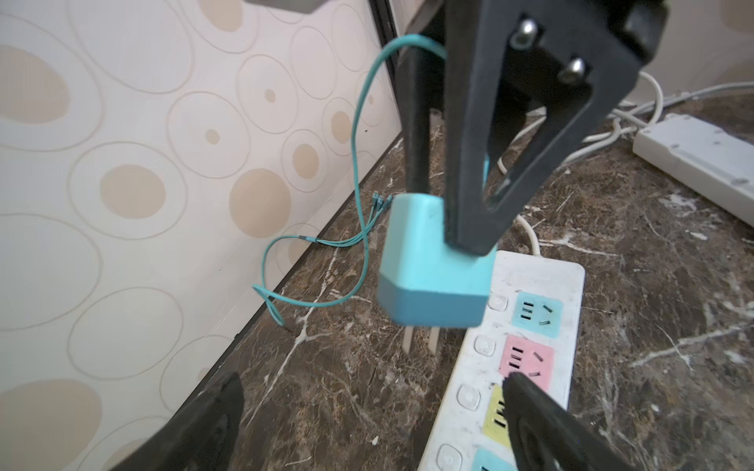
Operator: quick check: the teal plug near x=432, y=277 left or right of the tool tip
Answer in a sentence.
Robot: Relative to the end effector, the teal plug near x=432, y=277 falls on the right.
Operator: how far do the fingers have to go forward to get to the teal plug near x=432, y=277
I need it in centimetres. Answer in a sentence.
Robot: For the fingertips to be even with the teal plug near x=432, y=277, the arm must advance 1.6 centimetres.
